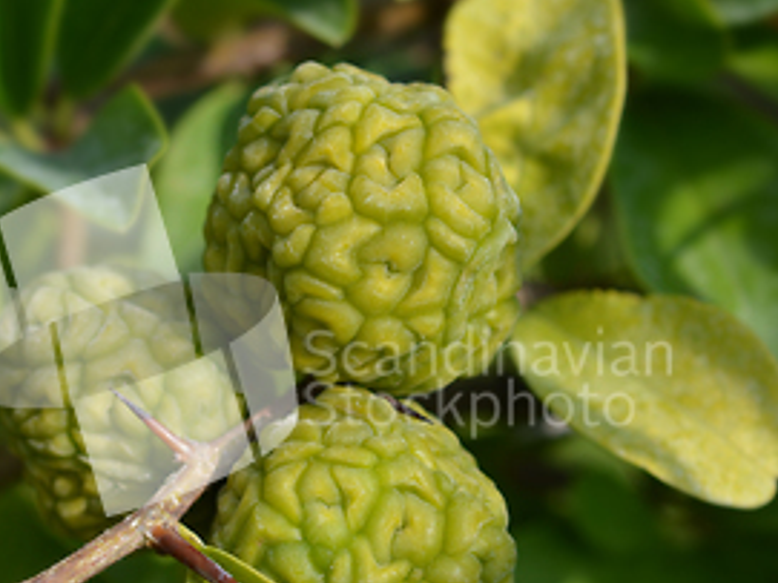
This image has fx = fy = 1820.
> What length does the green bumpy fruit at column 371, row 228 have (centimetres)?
4.2 cm
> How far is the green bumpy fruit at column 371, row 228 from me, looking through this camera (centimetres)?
20.9 cm
